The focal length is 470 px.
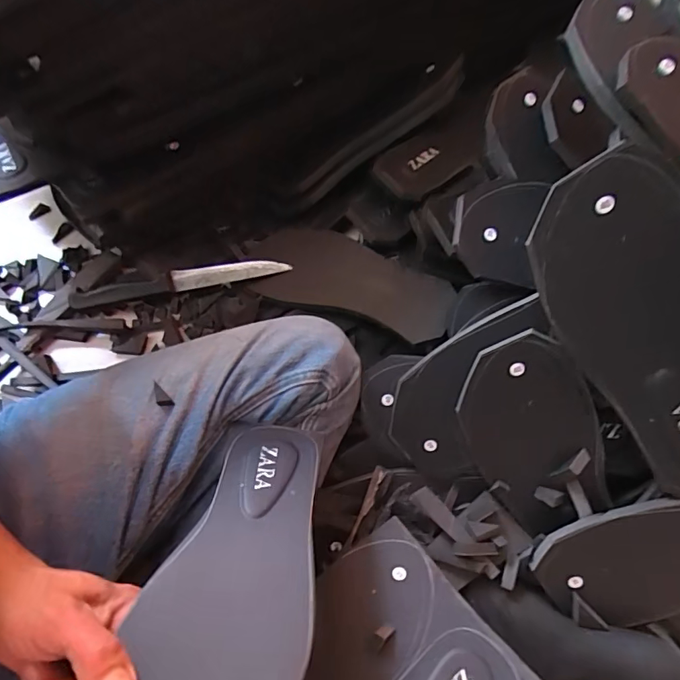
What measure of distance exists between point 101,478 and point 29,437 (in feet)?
0.24

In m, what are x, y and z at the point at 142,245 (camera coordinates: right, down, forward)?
(-0.244, -0.110, 0.589)

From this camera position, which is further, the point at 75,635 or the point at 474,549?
the point at 474,549

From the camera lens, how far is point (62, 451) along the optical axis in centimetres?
36.3

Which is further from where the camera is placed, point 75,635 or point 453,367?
point 453,367

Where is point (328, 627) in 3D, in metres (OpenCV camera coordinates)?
(-0.010, 0.237, 0.356)

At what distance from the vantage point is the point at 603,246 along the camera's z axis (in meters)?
0.35

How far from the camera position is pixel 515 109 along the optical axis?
18.72 inches

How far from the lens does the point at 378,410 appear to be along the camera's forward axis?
0.45 m

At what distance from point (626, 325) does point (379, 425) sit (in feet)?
0.70

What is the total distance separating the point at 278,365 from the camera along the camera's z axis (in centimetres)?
39.1

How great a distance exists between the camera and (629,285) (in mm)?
349

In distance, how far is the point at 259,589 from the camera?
25.9 cm

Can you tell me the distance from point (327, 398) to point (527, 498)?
19.7cm

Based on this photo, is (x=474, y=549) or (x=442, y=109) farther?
(x=442, y=109)

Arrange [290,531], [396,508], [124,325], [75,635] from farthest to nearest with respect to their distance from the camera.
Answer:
[124,325]
[396,508]
[290,531]
[75,635]

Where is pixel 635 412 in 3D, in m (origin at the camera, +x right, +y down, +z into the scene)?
(0.224, 0.058, 0.363)

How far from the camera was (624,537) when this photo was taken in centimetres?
37.0

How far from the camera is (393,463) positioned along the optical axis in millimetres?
438

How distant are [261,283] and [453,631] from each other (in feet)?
1.36

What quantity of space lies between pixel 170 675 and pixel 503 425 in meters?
0.31

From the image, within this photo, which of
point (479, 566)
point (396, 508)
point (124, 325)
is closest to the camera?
point (479, 566)

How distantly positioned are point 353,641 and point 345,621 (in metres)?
0.02
